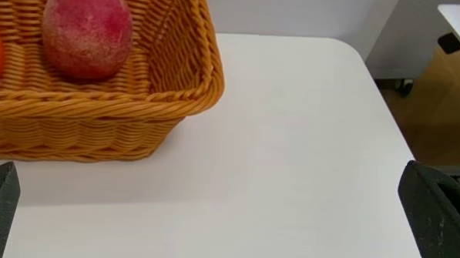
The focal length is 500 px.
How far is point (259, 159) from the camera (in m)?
0.417
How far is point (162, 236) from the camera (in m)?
0.358
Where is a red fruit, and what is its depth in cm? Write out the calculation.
Location: (86, 12)
Opposite edges: (42, 25), (132, 25)
Span in the image = 132 − 42 = 90 px
Actual span ≈ 6.8 cm
Depth = focal length × actual span ÷ span in the image = 500 × 6.8 ÷ 90 = 37.8 cm
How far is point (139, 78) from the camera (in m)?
0.435
